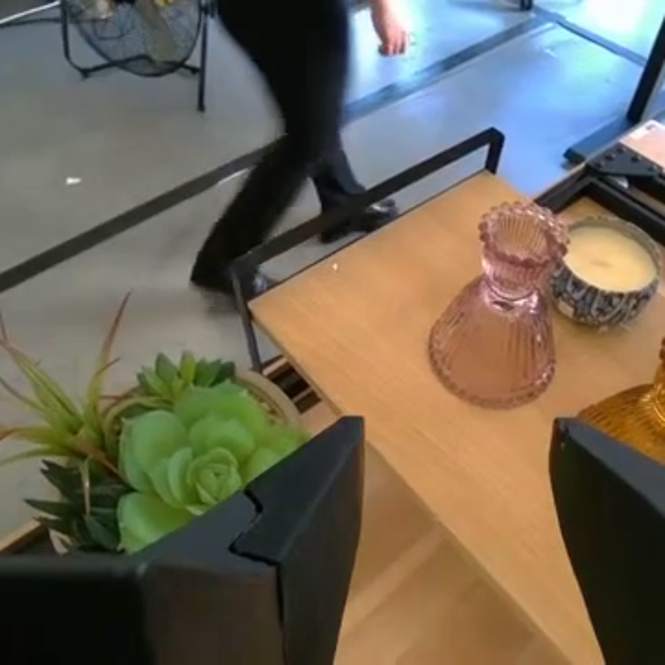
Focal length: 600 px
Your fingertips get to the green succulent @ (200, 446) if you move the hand 10.4 cm left, 8.6 cm down and 14.7 cm forward.
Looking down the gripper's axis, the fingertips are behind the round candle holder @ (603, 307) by 21.5 cm.
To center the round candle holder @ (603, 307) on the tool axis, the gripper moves 9.9 cm right and 4.0 cm down.
